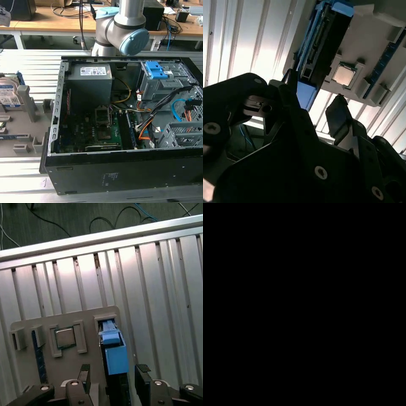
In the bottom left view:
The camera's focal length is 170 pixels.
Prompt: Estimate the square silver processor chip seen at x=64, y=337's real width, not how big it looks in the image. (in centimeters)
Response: 3.2

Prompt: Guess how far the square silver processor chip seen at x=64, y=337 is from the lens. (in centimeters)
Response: 30.6

